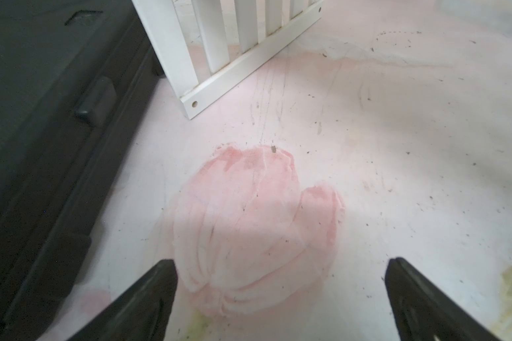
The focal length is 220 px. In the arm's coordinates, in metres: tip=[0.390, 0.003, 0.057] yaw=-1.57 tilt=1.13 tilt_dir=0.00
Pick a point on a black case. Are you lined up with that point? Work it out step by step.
Black case: at (64, 67)
Spot straight below the gripper: (281, 286)
Error right in the image: about -0.125 m
Error up in the image: about 0.093 m
Image right, in the arm's axes = (cos(yaw), sin(yaw)) = (cos(-1.57), sin(-1.57)) = (0.001, -1.000)
Image up, in the arm's axes = (-sin(yaw), cos(yaw)) = (1.000, 0.001)
Move = error right * image right + error up * image up = -0.125 * (0.001, -1.000) + 0.093 * (1.000, 0.001) = (0.093, 0.125) m
Target = tip + move = (0.390, 0.003) + (0.093, 0.125) = (0.483, 0.128) m
Distance to move = sqrt(0.093^2 + 0.125^2) = 0.156 m
Lined up (within 0.02 m)? 0.156 >= 0.02, so no
